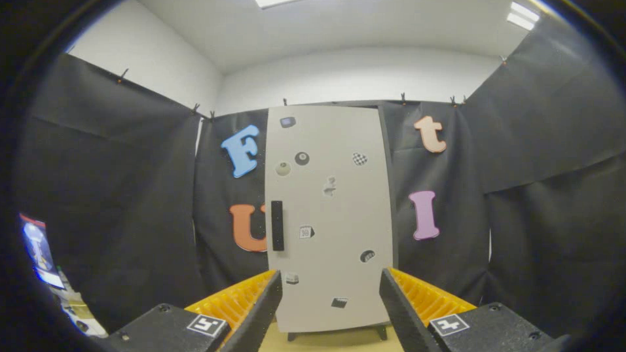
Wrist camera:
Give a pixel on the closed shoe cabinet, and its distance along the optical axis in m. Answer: (329, 211), 0.62 metres
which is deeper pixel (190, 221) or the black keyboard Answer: No black keyboard in this image
